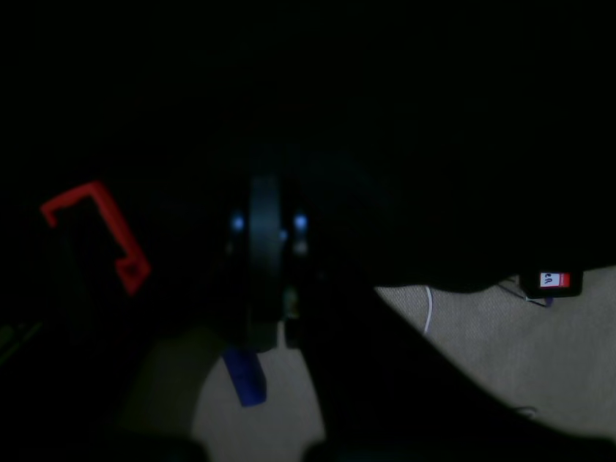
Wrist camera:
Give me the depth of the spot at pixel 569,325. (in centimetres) 107.4 centimetres
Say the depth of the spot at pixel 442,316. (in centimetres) 109.9 centimetres
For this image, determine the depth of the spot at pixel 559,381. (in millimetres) 1122 millimetres
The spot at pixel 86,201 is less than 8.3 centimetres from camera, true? nope
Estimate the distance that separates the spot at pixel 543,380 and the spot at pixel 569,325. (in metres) 0.169 metres
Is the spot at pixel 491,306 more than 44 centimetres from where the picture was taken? yep
